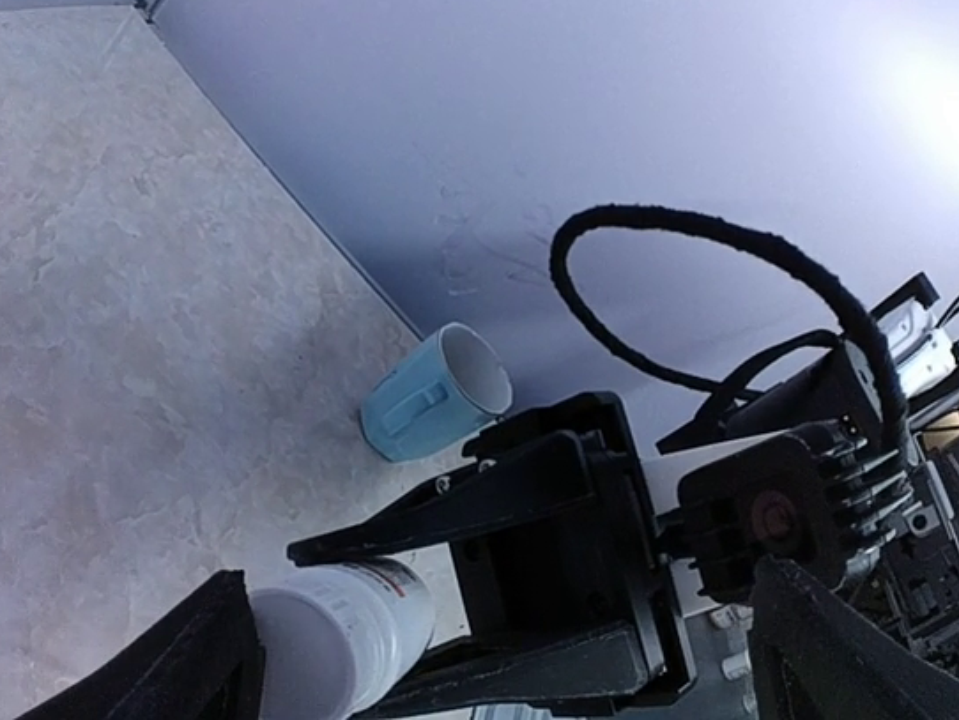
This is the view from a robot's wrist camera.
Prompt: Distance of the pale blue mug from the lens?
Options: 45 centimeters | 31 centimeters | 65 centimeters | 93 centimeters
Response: 45 centimeters

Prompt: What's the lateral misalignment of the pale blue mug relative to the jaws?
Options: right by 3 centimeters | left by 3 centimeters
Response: left by 3 centimeters

